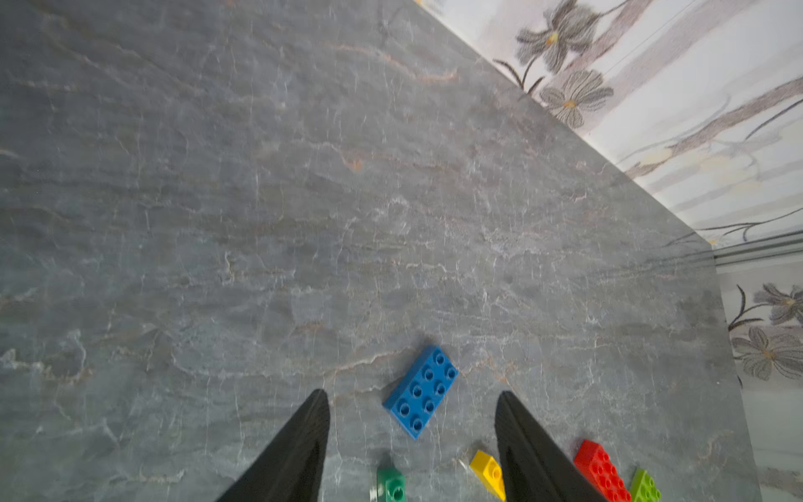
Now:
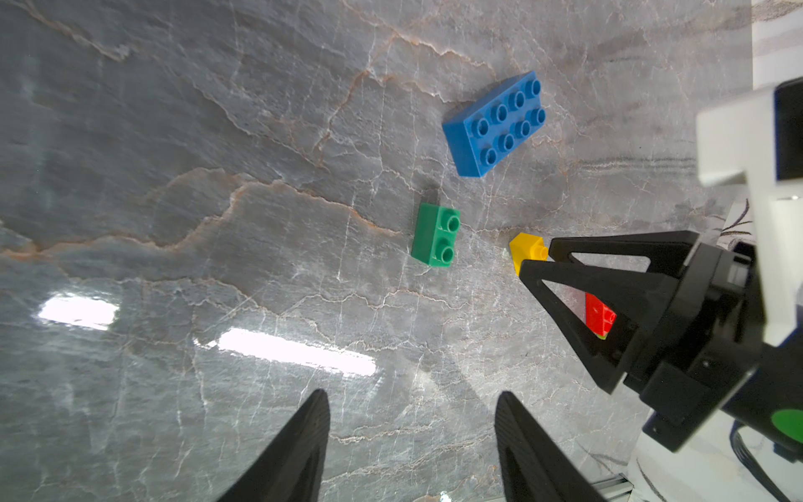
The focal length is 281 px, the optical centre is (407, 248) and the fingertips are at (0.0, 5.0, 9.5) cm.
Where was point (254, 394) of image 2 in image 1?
out of view
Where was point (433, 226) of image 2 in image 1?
[384, 499]
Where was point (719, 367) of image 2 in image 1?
out of view
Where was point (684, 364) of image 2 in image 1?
out of view
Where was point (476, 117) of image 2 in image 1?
[399, 402]
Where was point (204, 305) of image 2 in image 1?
out of view
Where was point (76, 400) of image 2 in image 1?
out of view
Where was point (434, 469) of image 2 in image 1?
out of view
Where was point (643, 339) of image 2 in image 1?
out of view
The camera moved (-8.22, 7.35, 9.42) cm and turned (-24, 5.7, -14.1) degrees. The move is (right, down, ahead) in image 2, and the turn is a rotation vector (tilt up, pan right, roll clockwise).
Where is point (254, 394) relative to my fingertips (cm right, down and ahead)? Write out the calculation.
Match in image 1: out of view, so can't triangulate
Estimated depth ≈ 13.7 cm
Right of the camera ≈ -7.5 cm
Down from the camera ≈ 6.7 cm
Offset = (right, down, depth) - fingertips = (-7.5, 6.7, 13.7) - (0.0, 5.0, 9.5) = (-7.5, 1.7, 4.2) cm
Between the fingers? no
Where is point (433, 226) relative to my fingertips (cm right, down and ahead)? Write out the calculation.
Match in image 1: (384, 499)
Lens distortion: small
Corrected for the turn = (384, 499) rotated by (24, -5.7, 14.1) degrees = (327, 329)
Shift in x = 327 - 433 = -106 px
Pixels from centre = 327 - 407 = -80 px
Depth = (focal length * move right - pixels from centre * move ahead) / shift = (281 * (-8.22) - (-80) * 9.42) / (-106) = (-2309.82 - (-753.6)) / (-106) = -1556.22 / (-106) = 14.7 cm
Right of the camera = (x - centre x) * depth / focal length = (433 - 407) * 14.7 / 281 = 1.4 cm
Down from the camera = (y - centre y) * depth / focal length = (226 - 248) * 14.7 / 281 = -1.2 cm
Offset = (right, down, depth) - fingertips = (1.4, -1.2, 14.7) - (0.0, 5.0, 9.5) = (1.4, -6.2, 5.2) cm
Between the fingers? no
